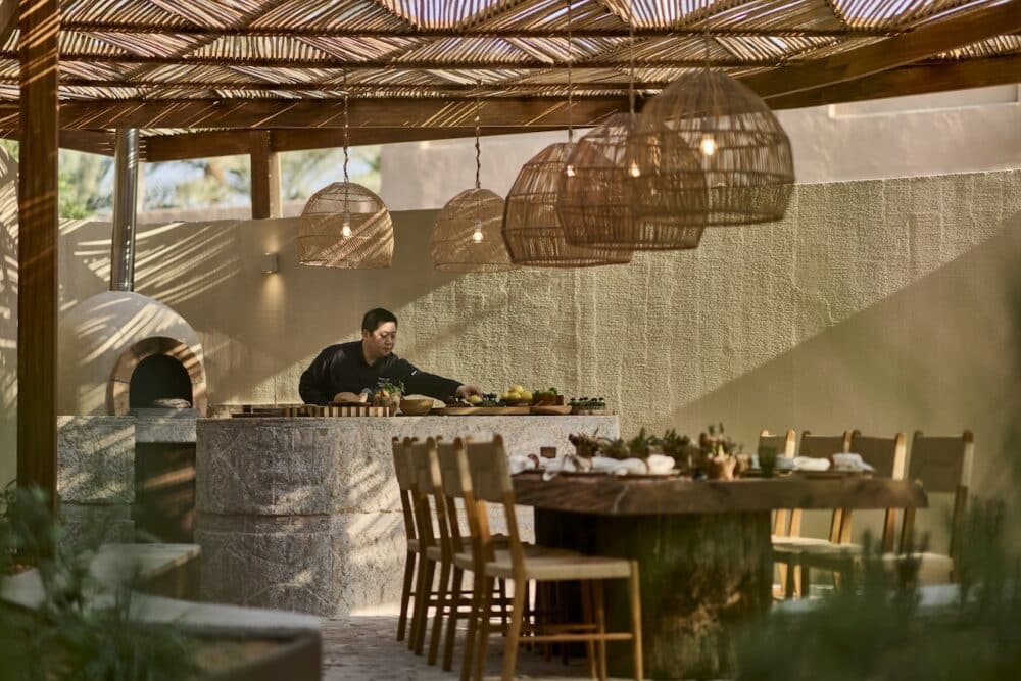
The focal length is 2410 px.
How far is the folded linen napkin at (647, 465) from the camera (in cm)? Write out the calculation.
Edges: (614, 465), (674, 465)
Actual span: about 20.7 cm
Span in pixels = 674 - 614 = 60 px
Distance = focal length * actual span / span in pixels = 2410 * 20.7 / 60 = 831.5 cm
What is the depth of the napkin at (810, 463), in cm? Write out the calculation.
Edges: (794, 463), (831, 465)
Actual span: about 12.6 cm
Span in pixels = sqrt((831 - 794)^2 + (465 - 463)^2) = 37 px
Distance = focal length * actual span / span in pixels = 2410 * 12.6 / 37 = 820.7 cm
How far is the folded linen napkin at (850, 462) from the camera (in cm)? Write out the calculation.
Edges: (831, 461), (872, 466)
Actual span: about 14.0 cm
Span in pixels = sqrt((872 - 831)^2 + (466 - 461)^2) = 41 px
Distance = focal length * actual span / span in pixels = 2410 * 14.0 / 41 = 822.9 cm
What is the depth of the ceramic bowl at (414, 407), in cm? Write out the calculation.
Edges: (399, 406), (433, 406)
Actual span: about 17.1 cm
Span in pixels = 433 - 399 = 34 px
Distance = focal length * actual span / span in pixels = 2410 * 17.1 / 34 = 1212.1 cm
